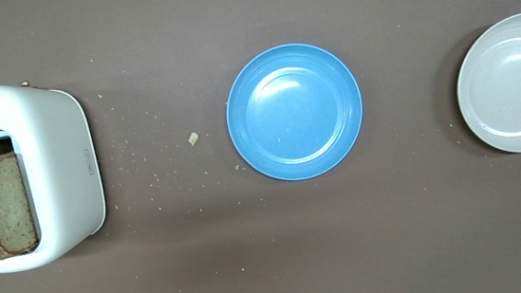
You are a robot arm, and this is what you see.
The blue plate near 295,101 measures 19.7 cm across.
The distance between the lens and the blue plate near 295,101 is 55.1 cm.
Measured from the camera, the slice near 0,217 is 37.9 cm away.
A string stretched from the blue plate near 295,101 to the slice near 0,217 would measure 40.9 cm.
